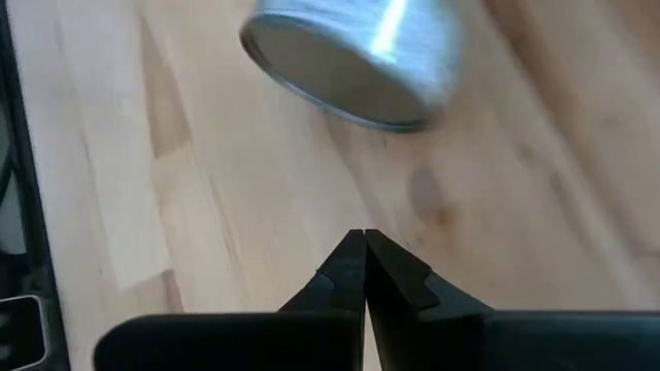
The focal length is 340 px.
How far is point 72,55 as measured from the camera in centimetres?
25.4

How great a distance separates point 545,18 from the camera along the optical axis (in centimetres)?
15.9

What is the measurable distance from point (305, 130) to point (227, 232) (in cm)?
7.5

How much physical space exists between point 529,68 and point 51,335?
0.316m

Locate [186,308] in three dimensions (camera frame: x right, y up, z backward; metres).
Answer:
(-0.089, -0.072, -0.197)

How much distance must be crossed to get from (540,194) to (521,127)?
32mm

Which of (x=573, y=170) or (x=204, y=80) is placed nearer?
(x=573, y=170)

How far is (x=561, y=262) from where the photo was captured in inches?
5.72

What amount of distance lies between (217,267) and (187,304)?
3.0 cm

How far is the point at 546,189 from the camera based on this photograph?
15.1cm

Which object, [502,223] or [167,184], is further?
[167,184]

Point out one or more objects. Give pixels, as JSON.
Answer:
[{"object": "tin", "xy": [355, 57]}]

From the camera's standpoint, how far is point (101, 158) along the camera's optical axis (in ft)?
0.761

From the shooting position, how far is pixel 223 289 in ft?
0.629

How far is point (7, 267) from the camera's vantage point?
0.743 feet

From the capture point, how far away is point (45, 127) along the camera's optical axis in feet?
0.828

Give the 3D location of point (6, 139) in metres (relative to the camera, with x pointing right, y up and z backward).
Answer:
(-0.255, 0.037, -0.257)

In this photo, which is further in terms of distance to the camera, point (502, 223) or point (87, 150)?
point (87, 150)
